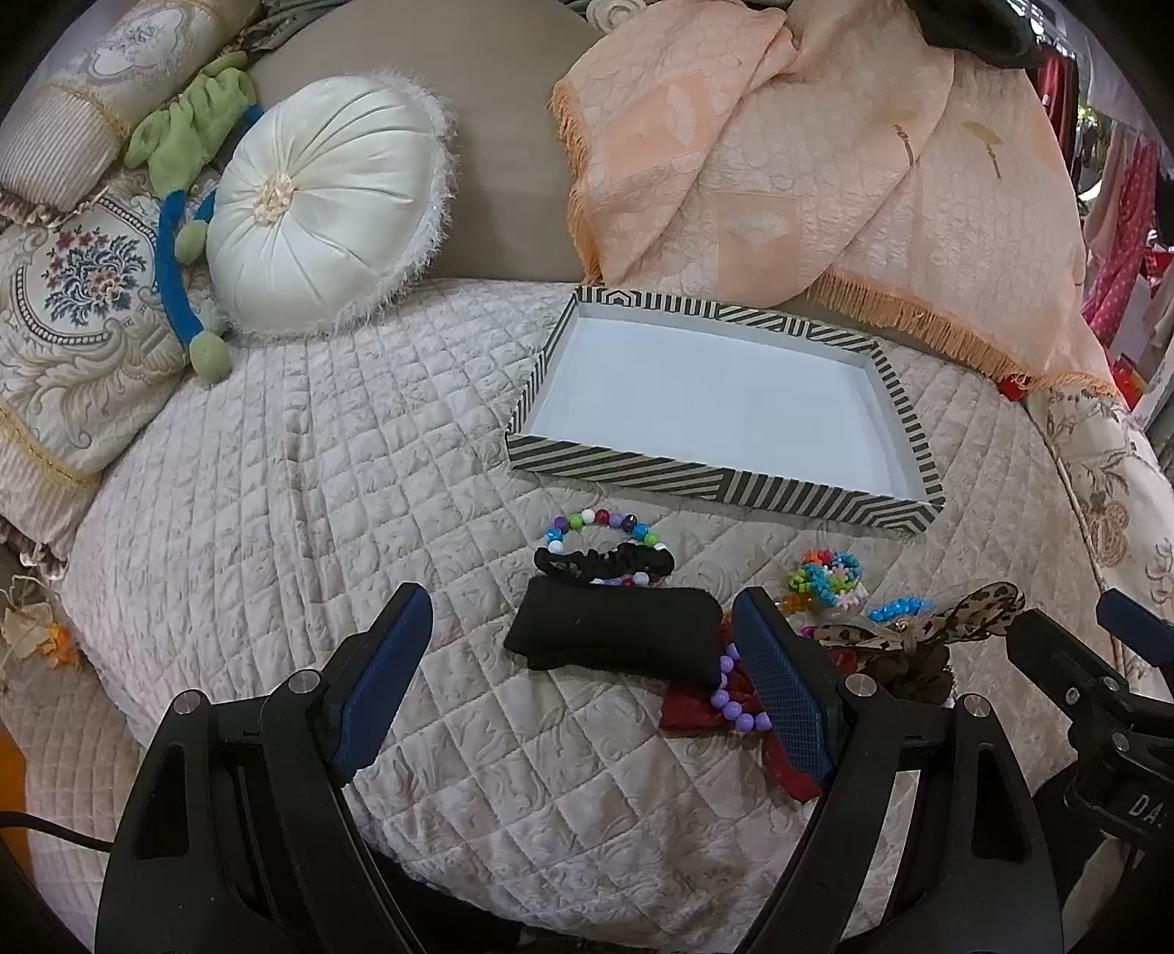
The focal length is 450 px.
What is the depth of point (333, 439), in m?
0.353
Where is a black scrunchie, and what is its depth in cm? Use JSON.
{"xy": [572, 568], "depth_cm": 23.7}
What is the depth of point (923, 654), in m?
0.177
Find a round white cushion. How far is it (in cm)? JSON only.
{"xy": [332, 197], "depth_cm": 38.3}
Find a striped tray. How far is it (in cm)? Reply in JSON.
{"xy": [532, 452], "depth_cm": 30.8}
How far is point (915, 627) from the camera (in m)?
0.185
